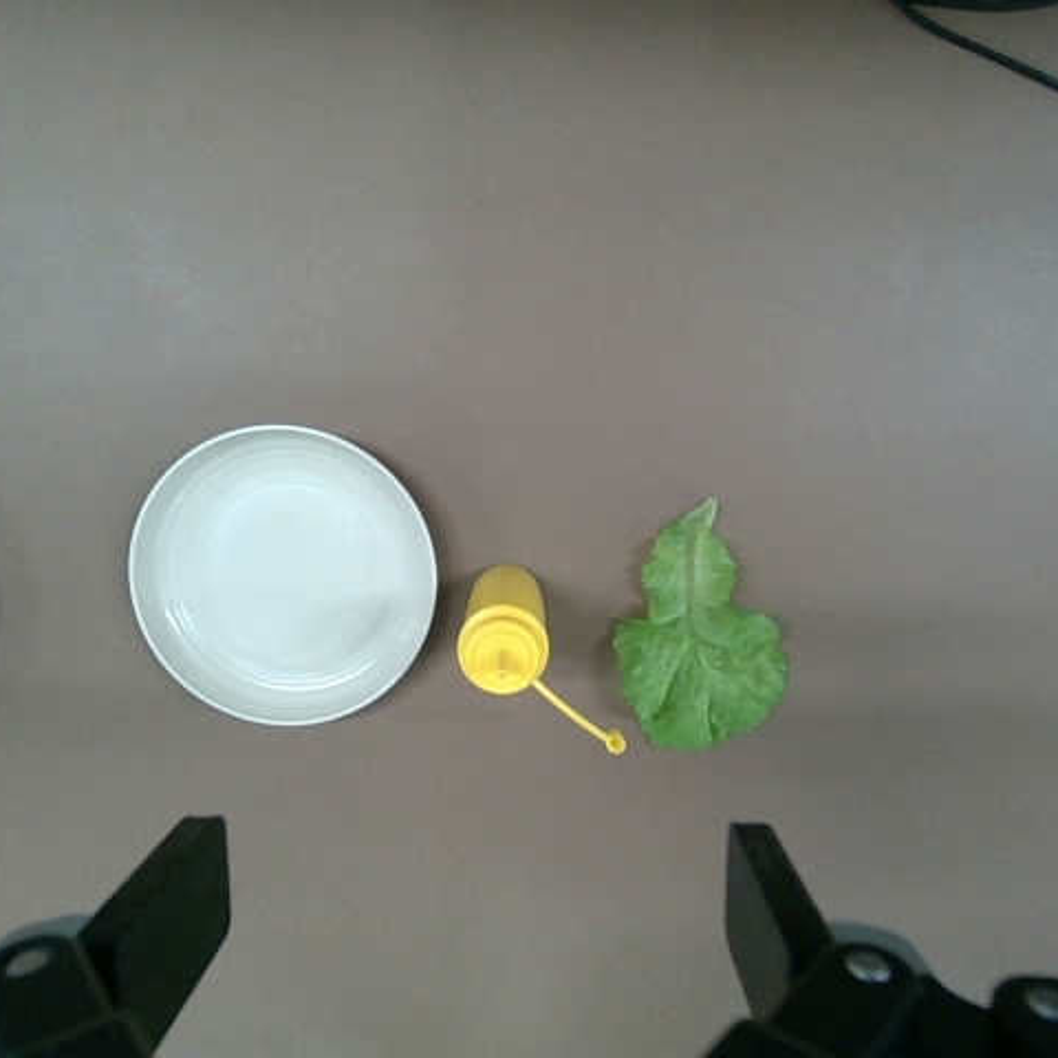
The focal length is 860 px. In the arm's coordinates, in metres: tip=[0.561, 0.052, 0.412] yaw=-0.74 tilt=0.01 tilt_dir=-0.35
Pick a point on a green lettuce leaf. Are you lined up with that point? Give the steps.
Green lettuce leaf: at (704, 666)
Spot straight below the gripper: (510, 553)
Error right in the image ~ 0.130 m
Error up in the image ~ -0.077 m
Image right, in the arm's axes = (cos(yaw), sin(yaw)) = (cos(-0.74), sin(-0.74)) = (0.738, -0.674)
Image up, in the arm's axes = (-sin(yaw), cos(yaw)) = (0.674, 0.738)
Move = error right * image right + error up * image up = 0.130 * (0.738, -0.674) + (-0.077) * (0.674, 0.738) = (0.044, -0.144) m
Target = tip + move = (0.561, 0.052) + (0.044, -0.144) = (0.605, -0.092) m
Length of the move = sqrt(0.044**2 + (-0.144)**2) = 0.151 m
Lined up (within 0.02 m)? 0.151 >= 0.02, so no
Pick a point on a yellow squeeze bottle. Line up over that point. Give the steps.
Yellow squeeze bottle: at (503, 644)
Spot straight below the gripper: (510, 553)
Error right in the image ~ -0.002 m
Error up in the image ~ -0.026 m
Image right, in the arm's axes = (cos(yaw), sin(yaw)) = (cos(-0.74), sin(-0.74)) = (0.738, -0.674)
Image up, in the arm's axes = (-sin(yaw), cos(yaw)) = (0.674, 0.738)
Move = error right * image right + error up * image up = -0.002 * (0.738, -0.674) + (-0.026) * (0.674, 0.738) = (-0.019, -0.018) m
Target = tip + move = (0.561, 0.052) + (-0.019, -0.018) = (0.542, 0.034) m
Length of the move = sqrt((-0.019)**2 + (-0.018)**2) = 0.026 m
Already lined up (within 0.02 m)? 0.026 >= 0.02, so no
